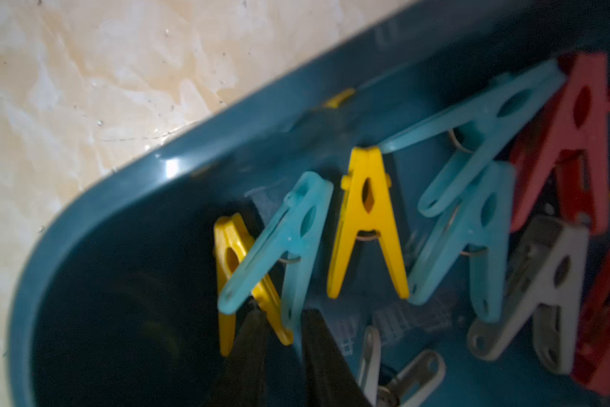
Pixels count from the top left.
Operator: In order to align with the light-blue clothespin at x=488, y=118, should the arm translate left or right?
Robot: right
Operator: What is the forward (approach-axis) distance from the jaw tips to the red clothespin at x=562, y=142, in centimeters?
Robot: 1.8
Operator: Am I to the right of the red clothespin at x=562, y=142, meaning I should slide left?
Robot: no
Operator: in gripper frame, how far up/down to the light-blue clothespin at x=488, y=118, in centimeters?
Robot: 7.1 up
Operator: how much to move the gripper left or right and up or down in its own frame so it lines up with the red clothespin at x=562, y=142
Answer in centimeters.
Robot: 8.8 right / 6.5 up
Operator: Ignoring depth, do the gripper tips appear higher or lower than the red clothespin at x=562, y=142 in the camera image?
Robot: lower
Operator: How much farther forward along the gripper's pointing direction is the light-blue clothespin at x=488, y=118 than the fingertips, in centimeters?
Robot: 2.5
